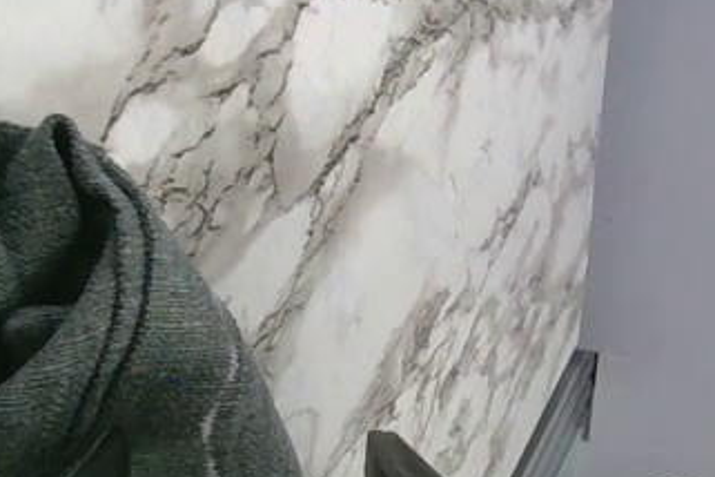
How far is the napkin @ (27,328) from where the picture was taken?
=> 5.4in
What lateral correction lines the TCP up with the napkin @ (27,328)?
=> 1.3in to the left
